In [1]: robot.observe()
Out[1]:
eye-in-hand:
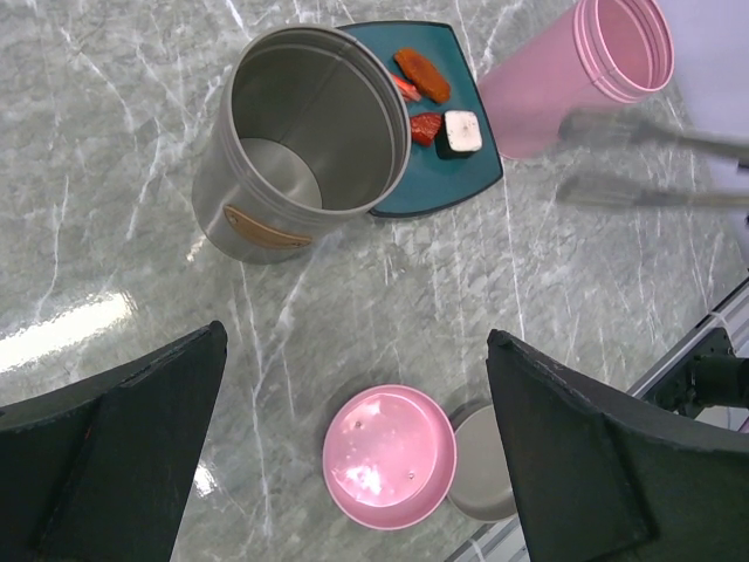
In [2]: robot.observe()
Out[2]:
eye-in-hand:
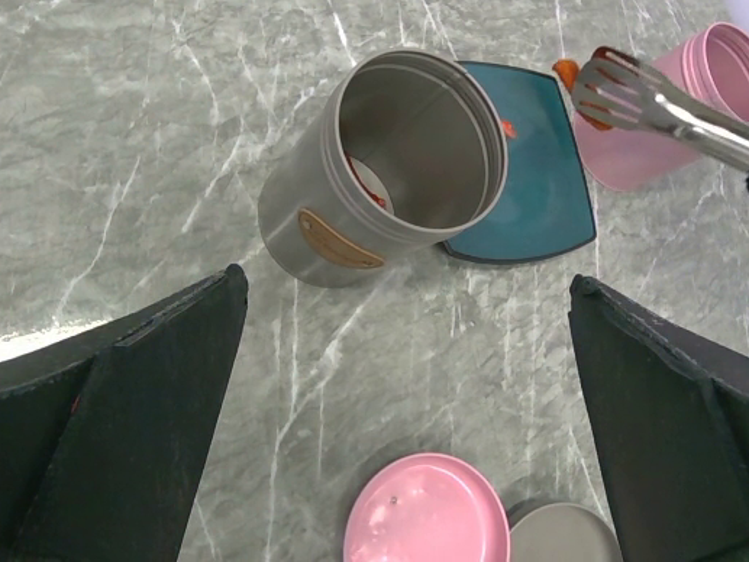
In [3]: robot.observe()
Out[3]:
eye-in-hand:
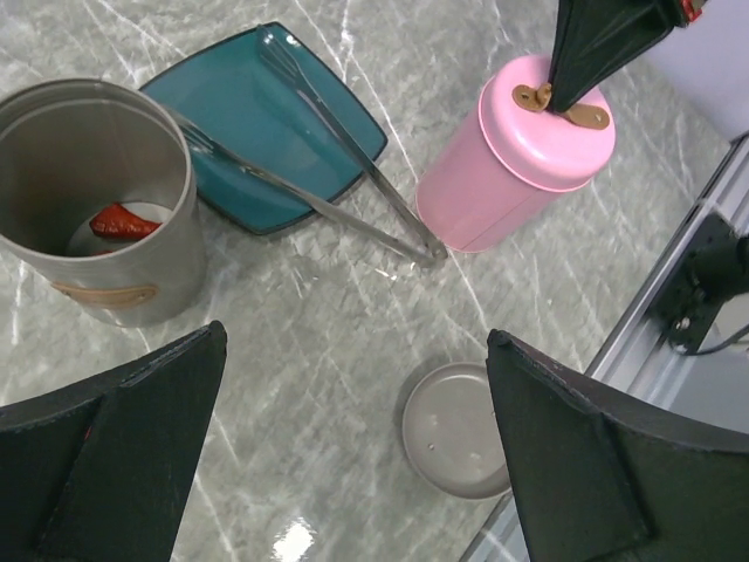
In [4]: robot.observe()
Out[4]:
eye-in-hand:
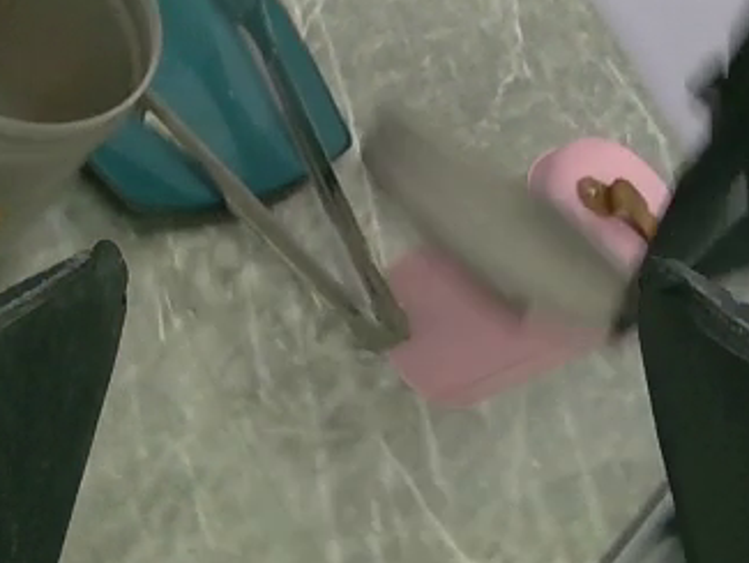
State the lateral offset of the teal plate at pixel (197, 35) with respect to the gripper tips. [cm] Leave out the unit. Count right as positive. -12.8
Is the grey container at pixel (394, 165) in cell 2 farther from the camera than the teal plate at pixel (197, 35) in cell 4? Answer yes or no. no
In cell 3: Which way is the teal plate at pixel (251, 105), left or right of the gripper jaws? left
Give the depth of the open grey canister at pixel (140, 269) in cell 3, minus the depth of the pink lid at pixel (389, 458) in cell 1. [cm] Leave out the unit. -13.9
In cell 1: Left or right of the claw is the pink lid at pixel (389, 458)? right
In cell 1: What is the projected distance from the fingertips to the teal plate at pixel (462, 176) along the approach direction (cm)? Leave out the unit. 29.5
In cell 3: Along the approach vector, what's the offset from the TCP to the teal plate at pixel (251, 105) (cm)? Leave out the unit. 31.7
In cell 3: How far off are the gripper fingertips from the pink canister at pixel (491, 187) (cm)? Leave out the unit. 24.7
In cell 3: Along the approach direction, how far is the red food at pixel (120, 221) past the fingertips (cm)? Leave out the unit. 17.6
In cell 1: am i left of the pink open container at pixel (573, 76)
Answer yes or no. yes
